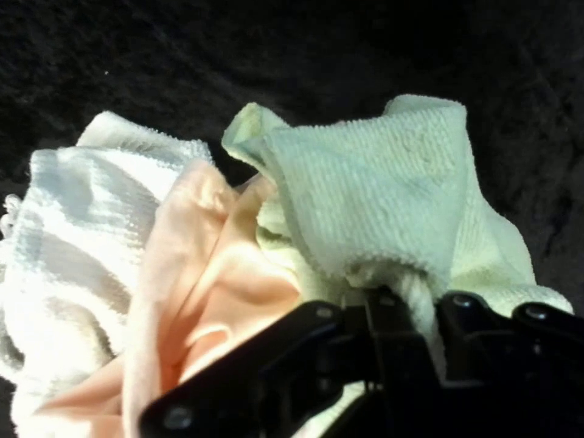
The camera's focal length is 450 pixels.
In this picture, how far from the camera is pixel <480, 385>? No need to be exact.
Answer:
Pixel <480, 385> sits 9 cm from the camera.
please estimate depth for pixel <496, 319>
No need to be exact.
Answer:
From where the picture was taken, pixel <496, 319> is about 12 cm away.
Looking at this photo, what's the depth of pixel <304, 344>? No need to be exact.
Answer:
The range from the camera to pixel <304, 344> is 11 cm.
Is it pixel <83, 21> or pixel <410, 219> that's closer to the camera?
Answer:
Looking at pixel <83, 21> and pixel <410, 219>, the camera sits closer to pixel <410, 219>.
